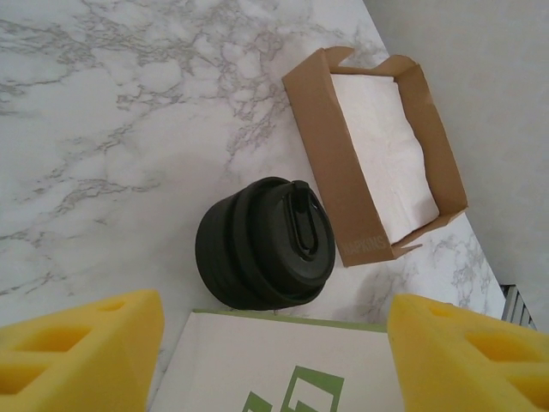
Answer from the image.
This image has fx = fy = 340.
(1) Could you tell me the width of the squat black cylinder? Tell me briefly.
Solution: 3.8 inches, roughly.
(2) what is distance of the squat black cylinder to the camera
Tell me briefly.
Solution: That's 7.9 inches.
